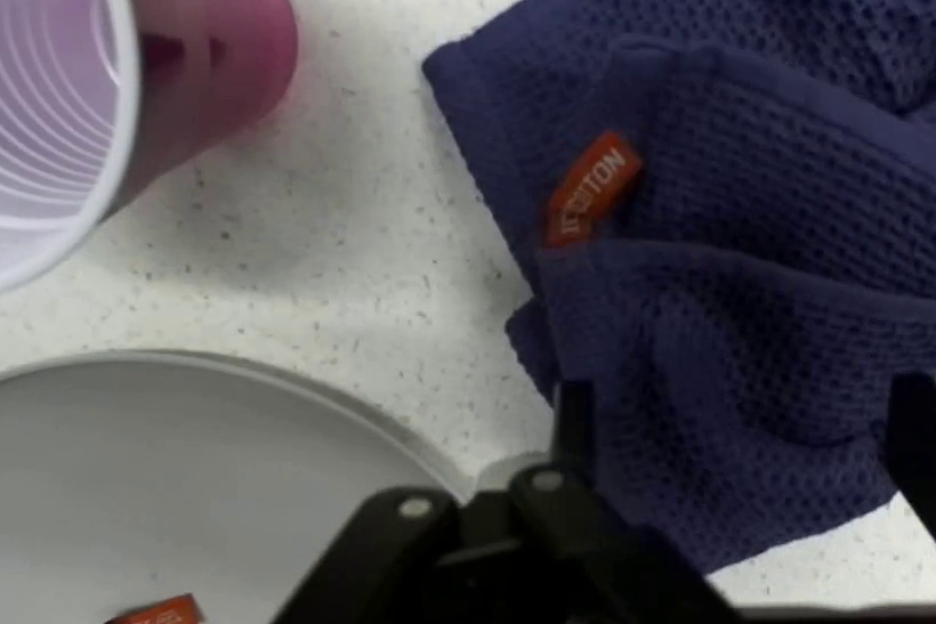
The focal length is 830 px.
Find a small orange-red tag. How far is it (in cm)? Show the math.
Position in the image: (590, 188)
Endpoints: (566, 175), (613, 212)
Size in pixels = sqrt((613 - 566)^2 + (212 - 175)^2) = 60 px
Real size ≈ 1.5 cm
Distance = focal length * real size / size in pixels = 830 * 1.5 / 60 = 20.8 cm
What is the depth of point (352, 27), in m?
0.242
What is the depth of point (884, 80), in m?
0.210
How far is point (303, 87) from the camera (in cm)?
24.9
